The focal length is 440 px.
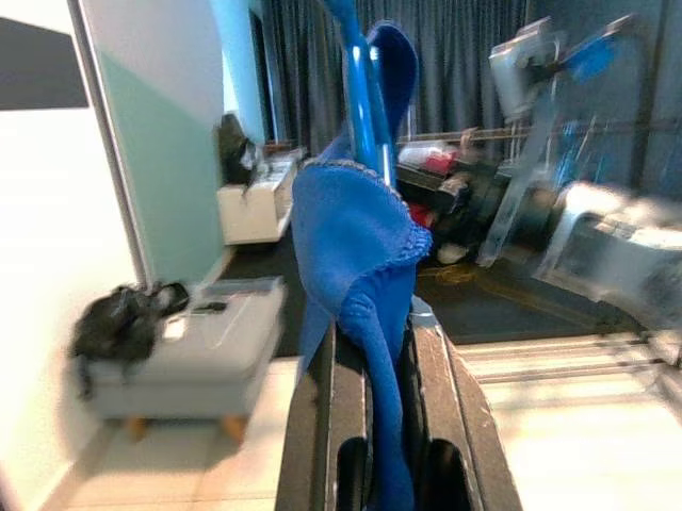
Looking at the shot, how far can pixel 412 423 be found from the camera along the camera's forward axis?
69mm

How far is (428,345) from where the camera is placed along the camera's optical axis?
0.077 metres

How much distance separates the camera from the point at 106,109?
1342mm

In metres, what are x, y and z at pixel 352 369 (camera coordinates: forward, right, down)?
(0.072, 0.001, 0.019)

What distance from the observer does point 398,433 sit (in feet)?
0.230

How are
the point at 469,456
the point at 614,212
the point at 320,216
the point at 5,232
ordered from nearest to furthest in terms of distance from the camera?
the point at 469,456 → the point at 320,216 → the point at 614,212 → the point at 5,232

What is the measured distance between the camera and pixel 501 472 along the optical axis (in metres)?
0.061

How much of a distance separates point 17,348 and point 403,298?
1.183 metres

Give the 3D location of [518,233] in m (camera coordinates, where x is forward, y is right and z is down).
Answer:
(0.263, 0.107, -0.013)

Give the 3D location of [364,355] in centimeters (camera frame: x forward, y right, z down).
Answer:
(7.4, 0.4, 1.7)

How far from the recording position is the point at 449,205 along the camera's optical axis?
0.233 metres

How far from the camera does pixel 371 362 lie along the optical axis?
0.238 feet

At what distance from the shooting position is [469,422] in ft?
0.218

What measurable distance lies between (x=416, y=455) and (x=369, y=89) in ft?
0.276

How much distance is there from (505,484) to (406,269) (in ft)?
0.128

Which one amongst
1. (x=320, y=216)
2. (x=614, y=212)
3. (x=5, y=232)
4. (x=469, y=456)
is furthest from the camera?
(x=5, y=232)

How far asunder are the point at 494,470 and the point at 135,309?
1182 millimetres

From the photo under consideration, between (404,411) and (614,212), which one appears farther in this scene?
(614,212)

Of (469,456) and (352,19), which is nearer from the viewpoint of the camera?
(469,456)

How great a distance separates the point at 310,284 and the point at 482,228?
18.6 cm

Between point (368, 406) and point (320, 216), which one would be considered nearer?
point (368, 406)

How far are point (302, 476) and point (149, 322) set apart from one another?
115.0cm

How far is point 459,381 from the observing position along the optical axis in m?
0.072
